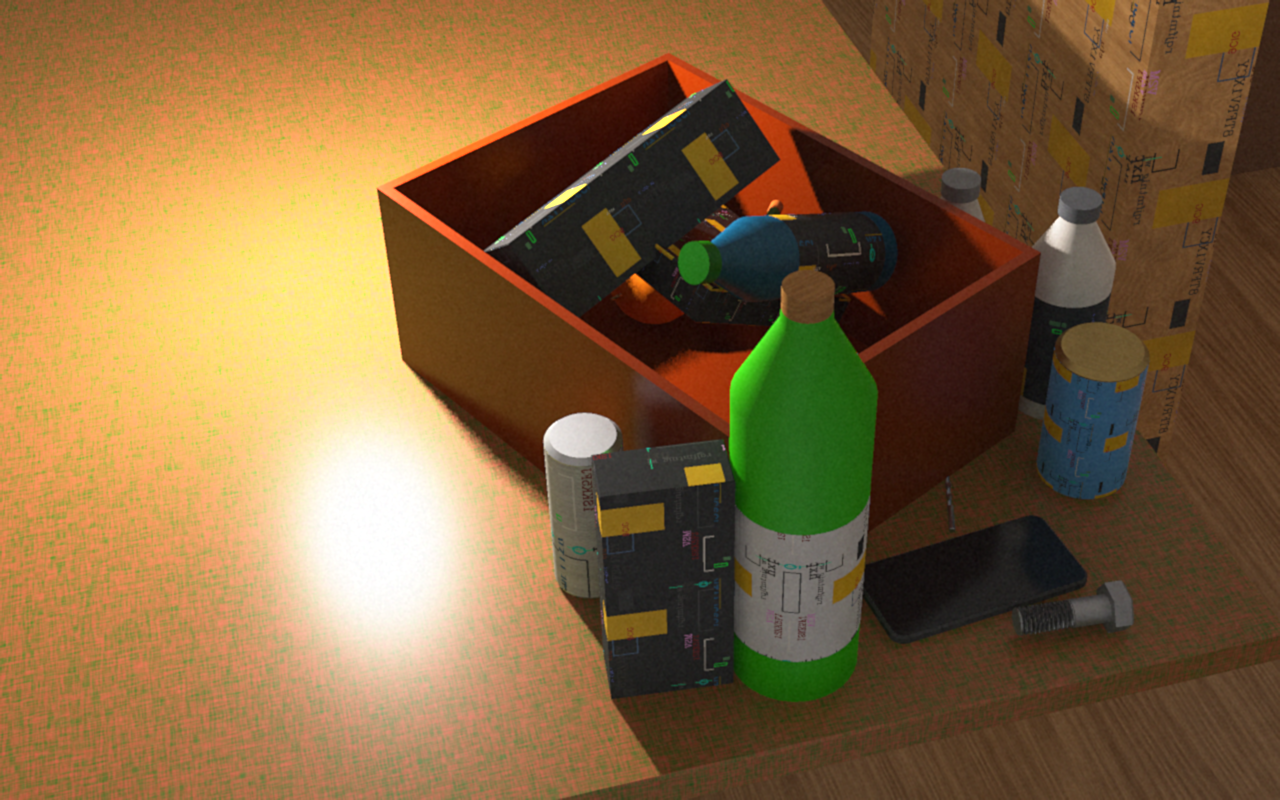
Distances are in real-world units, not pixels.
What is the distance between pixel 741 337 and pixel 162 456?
18.72 inches

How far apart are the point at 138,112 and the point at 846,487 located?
1.016m

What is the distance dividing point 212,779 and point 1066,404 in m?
0.641

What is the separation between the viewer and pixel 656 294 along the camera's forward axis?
1434mm

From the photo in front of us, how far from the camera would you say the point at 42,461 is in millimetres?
1376

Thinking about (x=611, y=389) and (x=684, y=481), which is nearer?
(x=684, y=481)

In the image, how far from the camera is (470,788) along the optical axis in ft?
3.691

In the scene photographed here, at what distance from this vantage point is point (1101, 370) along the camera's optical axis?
1.235 m

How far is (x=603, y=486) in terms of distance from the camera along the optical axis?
106.5cm

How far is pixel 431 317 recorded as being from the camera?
1380mm

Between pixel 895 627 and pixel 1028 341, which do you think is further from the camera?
pixel 1028 341

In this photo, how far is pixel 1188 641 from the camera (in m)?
1.203

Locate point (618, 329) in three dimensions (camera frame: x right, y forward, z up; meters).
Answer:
(-0.018, 1.479, 0.059)

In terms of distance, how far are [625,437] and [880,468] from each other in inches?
7.31

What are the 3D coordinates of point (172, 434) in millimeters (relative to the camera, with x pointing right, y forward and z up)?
(-370, 1397, -27)

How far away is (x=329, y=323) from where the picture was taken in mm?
1501

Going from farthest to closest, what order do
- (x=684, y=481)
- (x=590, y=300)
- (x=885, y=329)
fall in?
(x=885, y=329) → (x=590, y=300) → (x=684, y=481)
